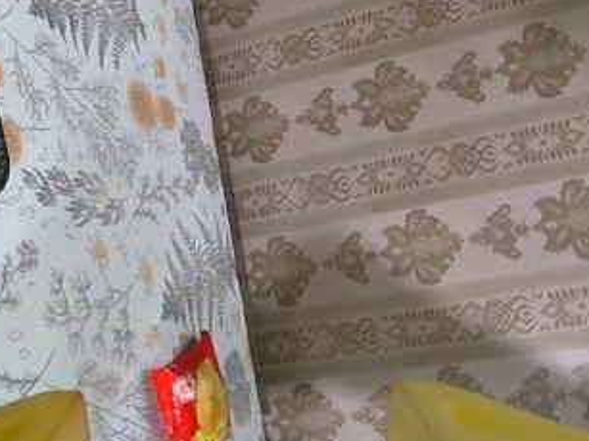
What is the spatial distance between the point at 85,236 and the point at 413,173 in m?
0.34

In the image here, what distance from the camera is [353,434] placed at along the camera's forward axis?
2.334 feet

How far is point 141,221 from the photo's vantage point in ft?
1.75

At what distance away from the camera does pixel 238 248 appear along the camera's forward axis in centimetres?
74.7

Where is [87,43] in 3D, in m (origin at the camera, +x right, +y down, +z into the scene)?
(-0.144, -0.123, 0.502)

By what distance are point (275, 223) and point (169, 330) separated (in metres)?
0.22

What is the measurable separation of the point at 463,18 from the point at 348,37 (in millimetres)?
107

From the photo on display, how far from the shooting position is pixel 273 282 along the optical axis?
73.6cm

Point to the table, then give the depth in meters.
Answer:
(85,167), 0.474 meters

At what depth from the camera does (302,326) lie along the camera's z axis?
0.73 m

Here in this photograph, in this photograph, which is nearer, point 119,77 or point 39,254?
point 39,254

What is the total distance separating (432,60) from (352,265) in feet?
0.67

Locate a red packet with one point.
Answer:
[194,409]

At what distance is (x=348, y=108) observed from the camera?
71.5 cm

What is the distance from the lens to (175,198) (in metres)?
0.59

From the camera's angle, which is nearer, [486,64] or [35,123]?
[35,123]

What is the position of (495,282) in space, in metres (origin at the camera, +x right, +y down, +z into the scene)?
(0.173, 0.053, 0.675)

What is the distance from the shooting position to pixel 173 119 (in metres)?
0.61

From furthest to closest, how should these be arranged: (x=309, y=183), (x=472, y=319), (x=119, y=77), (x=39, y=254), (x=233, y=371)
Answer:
(x=309, y=183) → (x=472, y=319) → (x=233, y=371) → (x=119, y=77) → (x=39, y=254)
